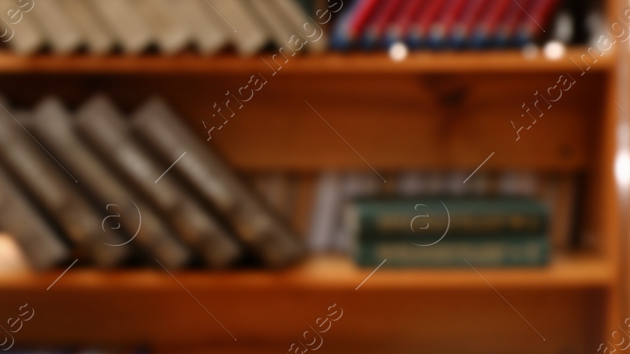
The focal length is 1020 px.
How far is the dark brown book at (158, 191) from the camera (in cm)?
164.2
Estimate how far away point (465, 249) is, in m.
1.67
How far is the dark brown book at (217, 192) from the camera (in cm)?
165.6
